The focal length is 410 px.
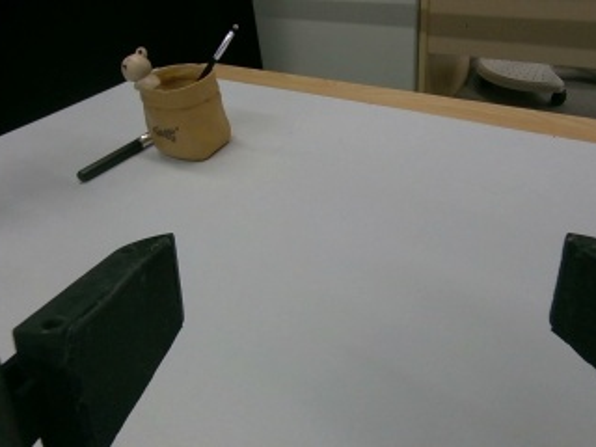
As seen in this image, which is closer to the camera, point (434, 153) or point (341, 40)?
point (434, 153)

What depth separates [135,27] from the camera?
1.284m

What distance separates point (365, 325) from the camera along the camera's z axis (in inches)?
9.50

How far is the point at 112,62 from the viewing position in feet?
4.157

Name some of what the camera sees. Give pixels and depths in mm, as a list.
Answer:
- holder (185, 110): 392 mm

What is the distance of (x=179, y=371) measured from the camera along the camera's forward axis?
0.779 feet

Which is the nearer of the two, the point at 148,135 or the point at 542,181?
the point at 542,181

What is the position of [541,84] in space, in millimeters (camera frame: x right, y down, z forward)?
(1006, -575, 1590)

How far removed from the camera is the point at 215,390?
225mm

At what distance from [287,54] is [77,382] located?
1.776m

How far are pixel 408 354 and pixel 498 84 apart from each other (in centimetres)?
197.1

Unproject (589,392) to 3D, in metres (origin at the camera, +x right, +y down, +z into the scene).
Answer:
(0.145, 0.084, 0.189)

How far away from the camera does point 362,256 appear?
287mm

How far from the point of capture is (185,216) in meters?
0.353

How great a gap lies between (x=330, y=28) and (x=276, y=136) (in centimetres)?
126.2

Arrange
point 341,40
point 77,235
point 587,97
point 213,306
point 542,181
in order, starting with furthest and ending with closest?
point 587,97 → point 341,40 → point 77,235 → point 542,181 → point 213,306

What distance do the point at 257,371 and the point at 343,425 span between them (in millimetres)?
57

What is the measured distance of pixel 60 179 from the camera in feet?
1.434
